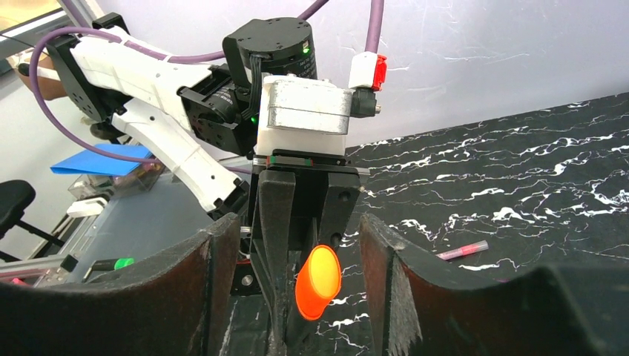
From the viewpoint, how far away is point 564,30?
60.1 cm

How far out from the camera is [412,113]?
0.736 meters

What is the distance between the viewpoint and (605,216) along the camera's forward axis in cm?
46.6

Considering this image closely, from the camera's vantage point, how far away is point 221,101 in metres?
0.301

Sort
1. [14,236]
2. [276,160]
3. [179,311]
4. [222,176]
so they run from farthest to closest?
1. [14,236]
2. [222,176]
3. [276,160]
4. [179,311]

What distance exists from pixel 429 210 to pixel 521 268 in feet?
0.534

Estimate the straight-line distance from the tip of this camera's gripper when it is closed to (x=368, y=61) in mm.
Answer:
93

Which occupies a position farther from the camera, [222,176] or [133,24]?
[133,24]

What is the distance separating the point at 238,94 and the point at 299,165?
11.4 cm

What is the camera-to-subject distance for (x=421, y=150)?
0.678 meters

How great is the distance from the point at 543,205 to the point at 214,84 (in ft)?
1.699

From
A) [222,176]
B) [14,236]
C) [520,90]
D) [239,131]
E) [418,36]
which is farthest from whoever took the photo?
[14,236]

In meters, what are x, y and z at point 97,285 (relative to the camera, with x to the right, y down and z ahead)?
(-0.043, 0.020, 0.062)

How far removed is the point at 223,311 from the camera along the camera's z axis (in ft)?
0.404

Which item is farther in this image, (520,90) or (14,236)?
(14,236)

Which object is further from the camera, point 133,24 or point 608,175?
point 133,24

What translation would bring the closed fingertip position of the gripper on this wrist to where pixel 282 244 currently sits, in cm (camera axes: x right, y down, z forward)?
(-1.3, 2.4, 6.1)

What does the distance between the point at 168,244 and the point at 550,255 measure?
69.2cm

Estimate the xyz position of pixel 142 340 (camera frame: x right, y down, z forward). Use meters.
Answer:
(-0.035, 0.032, 0.064)

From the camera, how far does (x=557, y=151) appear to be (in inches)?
22.66

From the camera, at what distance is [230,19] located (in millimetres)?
621

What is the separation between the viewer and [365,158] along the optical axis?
28.04 inches

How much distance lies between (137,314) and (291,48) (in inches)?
7.76

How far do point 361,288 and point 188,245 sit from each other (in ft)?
1.418

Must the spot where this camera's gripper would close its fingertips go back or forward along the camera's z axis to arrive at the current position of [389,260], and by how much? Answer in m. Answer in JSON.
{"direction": "back", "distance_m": 0.059}

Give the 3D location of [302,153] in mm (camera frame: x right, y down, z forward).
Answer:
(-8, -18, 211)

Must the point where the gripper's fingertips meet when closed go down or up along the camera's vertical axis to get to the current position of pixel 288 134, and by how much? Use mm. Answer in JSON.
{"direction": "up", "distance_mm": 47}
